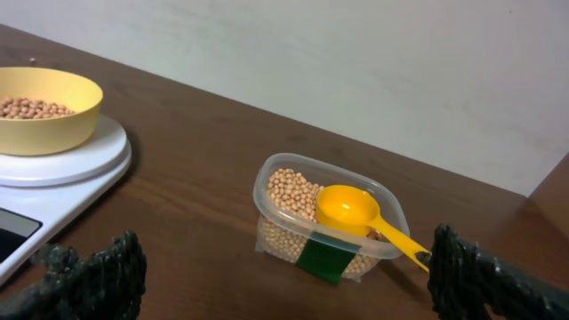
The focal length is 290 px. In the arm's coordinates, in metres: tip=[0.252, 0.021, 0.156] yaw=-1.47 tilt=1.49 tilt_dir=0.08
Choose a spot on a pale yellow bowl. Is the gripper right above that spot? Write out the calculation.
Pale yellow bowl: pixel (32, 137)
Spot straight below the gripper: below the image
Error right in the image ≈ -0.201 m
Error up in the image ≈ 0.155 m
Image right, in the arm's axes = (cos(yaw), sin(yaw)) = (cos(-1.47), sin(-1.47)) = (0.101, -0.995)
Image up, in the arm's axes = (-sin(yaw), cos(yaw)) = (0.995, 0.101)
Move = error right * image right + error up * image up = -0.201 * (0.101, -0.995) + 0.155 * (0.995, 0.101) = (0.134, 0.216) m
New position = tip + move = (0.252, 0.021) + (0.134, 0.216) = (0.386, 0.237) m
Distance to move = sqrt(0.134^2 + 0.216^2) = 0.254 m
Lined up (within 0.02 m)? 0.254 >= 0.02, so no
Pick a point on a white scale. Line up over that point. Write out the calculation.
White scale: pixel (52, 183)
Spot straight below the gripper: below the image
Error right in the image ≈ -0.187 m
Error up in the image ≈ 0.151 m
Image right, in the arm's axes = (cos(yaw), sin(yaw)) = (cos(-1.47), sin(-1.47)) = (0.101, -0.995)
Image up, in the arm's axes = (-sin(yaw), cos(yaw)) = (0.995, 0.101)
Move = error right * image right + error up * image up = -0.187 * (0.101, -0.995) + 0.151 * (0.995, 0.101) = (0.131, 0.201) m
New position = tip + move = (0.252, 0.021) + (0.131, 0.201) = (0.383, 0.222) m
Distance to move = sqrt(0.131^2 + 0.201^2) = 0.240 m
Lined up to begin with (within 0.02 m)? 0.240 >= 0.02, so no
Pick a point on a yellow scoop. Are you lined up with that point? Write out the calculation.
Yellow scoop: pixel (347, 205)
Spot straight below the gripper: below the image
Error right in the image ≈ 0.097 m
Error up in the image ≈ 0.182 m
Image right, in the arm's axes = (cos(yaw), sin(yaw)) = (cos(-1.47), sin(-1.47)) = (0.101, -0.995)
Image up, in the arm's axes = (-sin(yaw), cos(yaw)) = (0.995, 0.101)
Move = error right * image right + error up * image up = 0.097 * (0.101, -0.995) + 0.182 * (0.995, 0.101) = (0.191, -0.078) m
New position = tip + move = (0.252, 0.021) + (0.191, -0.078) = (0.443, -0.057) m
Distance to move = sqrt(0.191^2 + (-0.078)^2) = 0.206 m
Lined up (within 0.02 m)? 0.206 >= 0.02, so no
